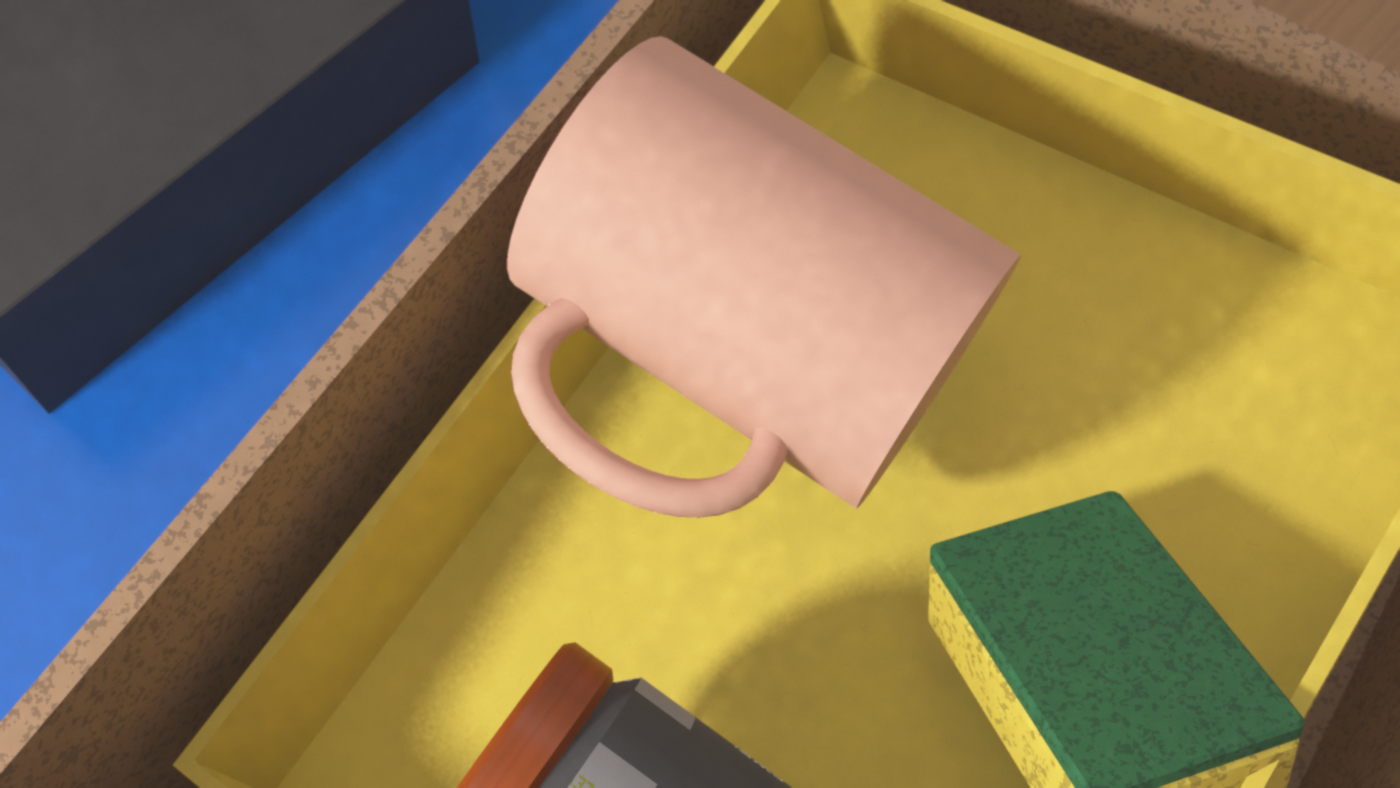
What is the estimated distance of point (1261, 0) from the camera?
1544 millimetres

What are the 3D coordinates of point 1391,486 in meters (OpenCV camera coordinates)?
(0.190, 0.025, 0.429)

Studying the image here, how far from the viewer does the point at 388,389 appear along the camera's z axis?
1.458 feet

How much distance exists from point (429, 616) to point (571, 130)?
0.532 feet

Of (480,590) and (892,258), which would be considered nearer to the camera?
(892,258)

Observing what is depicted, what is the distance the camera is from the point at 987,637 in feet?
1.254

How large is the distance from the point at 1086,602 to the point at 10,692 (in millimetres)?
334

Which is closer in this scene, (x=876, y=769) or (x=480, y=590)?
(x=876, y=769)

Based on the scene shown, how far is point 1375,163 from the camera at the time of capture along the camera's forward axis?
481 millimetres

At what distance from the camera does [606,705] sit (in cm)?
36.0

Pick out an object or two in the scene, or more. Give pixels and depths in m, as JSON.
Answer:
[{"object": "mug", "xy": [741, 282], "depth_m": 0.387}]

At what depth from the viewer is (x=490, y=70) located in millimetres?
601

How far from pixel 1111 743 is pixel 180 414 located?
33.5cm

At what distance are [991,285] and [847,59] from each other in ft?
0.555

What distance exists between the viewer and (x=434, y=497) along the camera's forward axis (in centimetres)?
45.6

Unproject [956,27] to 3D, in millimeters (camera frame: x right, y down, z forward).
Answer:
(78, -111, 474)

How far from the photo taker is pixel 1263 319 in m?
0.458

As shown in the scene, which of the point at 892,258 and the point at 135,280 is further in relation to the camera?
the point at 135,280
